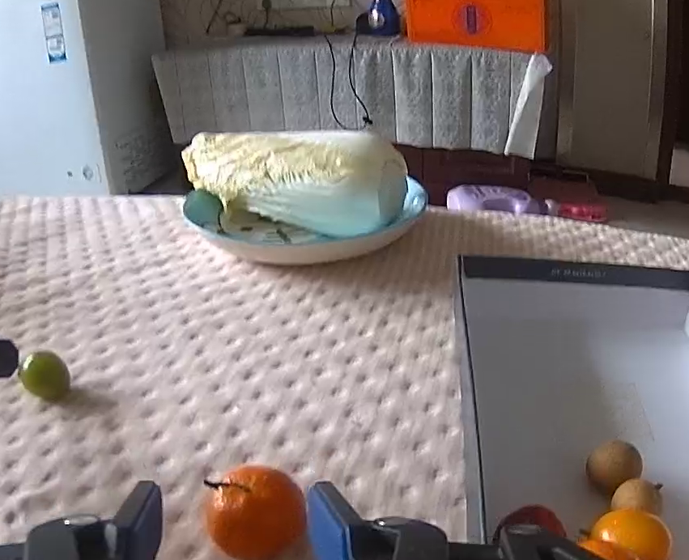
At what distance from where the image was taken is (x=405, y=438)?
283 mm

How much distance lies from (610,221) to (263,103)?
116.8cm

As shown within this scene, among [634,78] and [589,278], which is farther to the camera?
[634,78]

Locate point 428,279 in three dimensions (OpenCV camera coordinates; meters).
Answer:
(0.060, -0.001, 0.429)

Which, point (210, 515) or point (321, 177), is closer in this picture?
point (210, 515)

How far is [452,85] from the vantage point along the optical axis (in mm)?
1646

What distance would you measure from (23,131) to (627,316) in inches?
76.23

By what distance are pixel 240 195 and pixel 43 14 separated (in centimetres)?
153.2

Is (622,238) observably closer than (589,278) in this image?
No

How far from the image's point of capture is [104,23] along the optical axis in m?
1.67

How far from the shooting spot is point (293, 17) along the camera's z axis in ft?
6.73

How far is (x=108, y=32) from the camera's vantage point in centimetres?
170.0

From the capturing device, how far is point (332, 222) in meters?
0.46

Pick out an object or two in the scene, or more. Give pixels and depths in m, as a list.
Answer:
- glossy mandarin (254,511): 0.208 m

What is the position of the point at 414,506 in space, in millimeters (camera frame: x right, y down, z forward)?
(32, 95, 244)

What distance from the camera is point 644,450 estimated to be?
0.27 m

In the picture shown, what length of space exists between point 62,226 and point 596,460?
1.681 feet

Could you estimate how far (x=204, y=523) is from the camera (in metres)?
0.23
